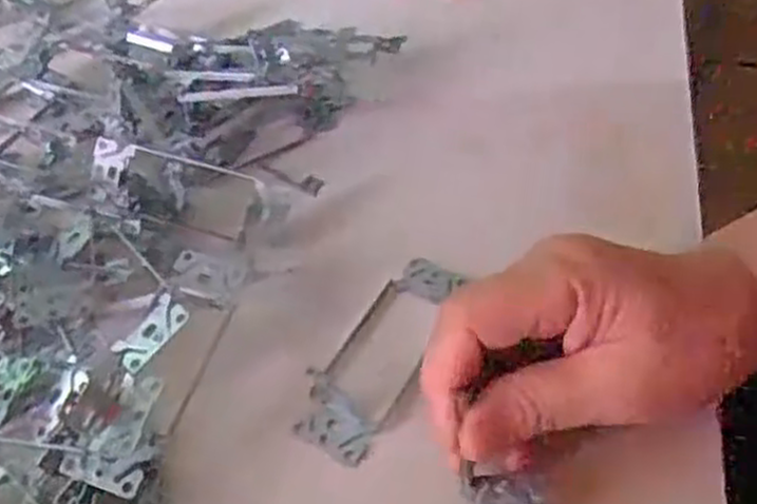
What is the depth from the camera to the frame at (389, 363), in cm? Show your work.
Edge pixels: (434, 261), (319, 447)
Actual size across the view ~ 9.9 cm
Size in pixels = sqrt((434 - 319)**2 + (447 - 261)**2) = 219 px
Focal length ~ 800 px
Distance from the camera = focal length * actual size / size in pixels = 800 * 9.9 / 219 = 36.2 cm
